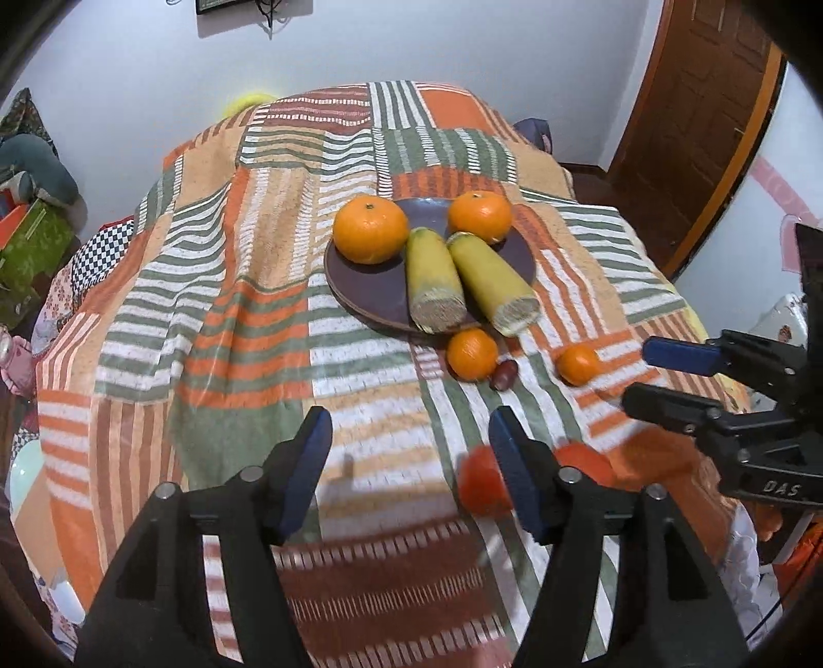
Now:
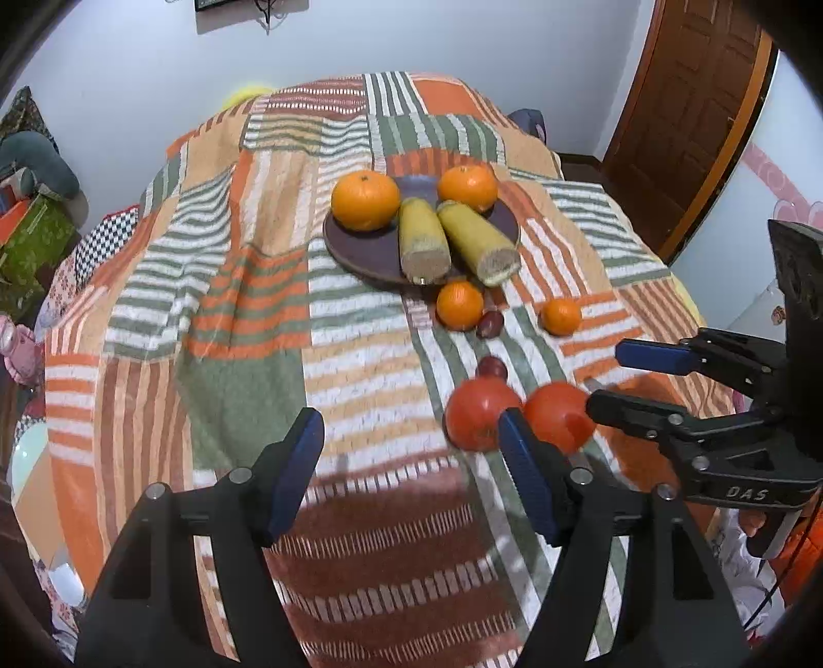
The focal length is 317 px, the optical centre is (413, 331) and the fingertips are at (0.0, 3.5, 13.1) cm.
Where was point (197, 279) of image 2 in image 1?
[190, 317]
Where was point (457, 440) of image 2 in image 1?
[467, 503]
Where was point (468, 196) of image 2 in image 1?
[482, 227]
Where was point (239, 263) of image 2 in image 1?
[234, 300]
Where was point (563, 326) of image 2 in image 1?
[579, 375]
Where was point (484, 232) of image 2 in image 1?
[501, 274]
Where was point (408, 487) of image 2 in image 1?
[418, 552]
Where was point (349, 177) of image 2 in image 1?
[353, 203]
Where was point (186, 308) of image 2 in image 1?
[178, 350]
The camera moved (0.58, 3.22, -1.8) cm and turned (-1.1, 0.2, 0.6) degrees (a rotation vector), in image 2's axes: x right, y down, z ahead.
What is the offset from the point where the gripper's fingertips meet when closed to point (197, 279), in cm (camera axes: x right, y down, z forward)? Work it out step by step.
Same point in image 1: (190, 317)
Lens distortion: too large to triangulate
Depth: about 23.7 cm
Right of the camera: about -19.6 cm
Down from the camera: about -4.7 cm
From the fingertips = (right, down, depth) - fingertips = (-19.6, -4.7, 23.7) - (0.0, 3.5, 13.1) = (-19.6, -8.2, 10.6) cm
Between the fingers? no
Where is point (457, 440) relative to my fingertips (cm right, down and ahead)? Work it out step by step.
Same point in image 1: (467, 503)
Lens distortion: too large to triangulate
Depth: about 17.6 cm
Right of the camera: about 2.6 cm
Down from the camera: about 6.4 cm
From the fingertips = (right, down, depth) - fingertips = (2.6, 6.4, 17.6) - (0.0, 3.5, 13.1) = (2.6, 2.9, 4.5) cm
Between the fingers? no
